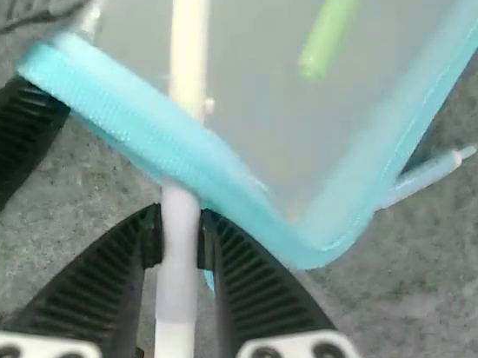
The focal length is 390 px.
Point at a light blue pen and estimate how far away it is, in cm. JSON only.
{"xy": [430, 170], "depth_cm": 22.7}
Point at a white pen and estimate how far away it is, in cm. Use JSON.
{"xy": [177, 305], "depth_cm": 13.1}
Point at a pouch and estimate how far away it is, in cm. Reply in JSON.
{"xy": [269, 78], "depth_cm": 20.3}
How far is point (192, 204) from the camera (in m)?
0.136
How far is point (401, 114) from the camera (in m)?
0.199
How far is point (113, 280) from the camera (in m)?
0.095
